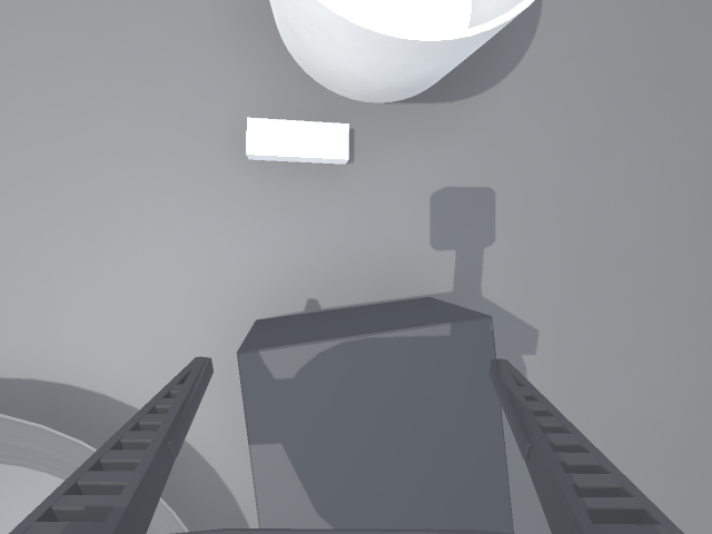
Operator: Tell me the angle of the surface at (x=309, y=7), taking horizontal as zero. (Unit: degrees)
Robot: 85
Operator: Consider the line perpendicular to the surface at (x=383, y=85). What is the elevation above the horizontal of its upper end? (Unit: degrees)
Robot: 6
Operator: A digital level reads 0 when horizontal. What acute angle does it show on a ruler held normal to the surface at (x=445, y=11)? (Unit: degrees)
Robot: 90
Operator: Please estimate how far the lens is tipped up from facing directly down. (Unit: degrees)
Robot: 8
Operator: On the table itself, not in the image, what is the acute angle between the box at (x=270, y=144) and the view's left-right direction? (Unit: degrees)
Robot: 1
